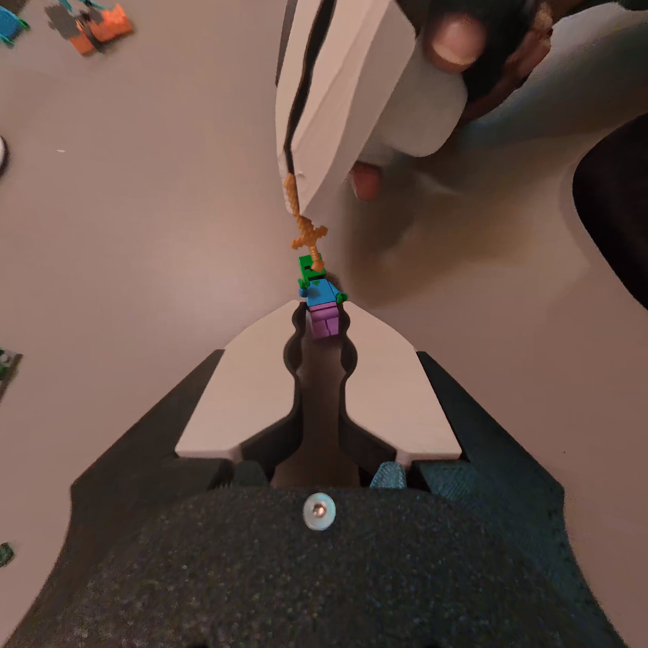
From where the camera is, is the minifigure at (321, 298) the more distant one compared to the gold sword at (308, 235)?
Options: No | Yes
Yes
Can you tell me which is farther away, pixel (556, 99) or pixel (285, 32)?
Options: pixel (285, 32) | pixel (556, 99)
pixel (556, 99)
camera to pixel (292, 413) distance pls
Options: 3 cm | 2 cm | 4 cm | 7 cm
7 cm
Which is further off, pixel (250, 346) or pixel (36, 570)?
Options: pixel (36, 570) | pixel (250, 346)
pixel (36, 570)
From the viewpoint of this shot, is pixel (21, 133) under 10 cm away?
Options: Yes | No
No
Measure the gold sword at (308, 235) to the minifigure at (321, 298), straight line. Roughly is fine.
4 cm
Camera distance of pixel (9, 69)?
Options: 21 cm | 86 cm | 42 cm
21 cm
What distance is there between pixel (9, 69) and pixel (292, 413)?
Options: 75 cm | 35 cm
35 cm
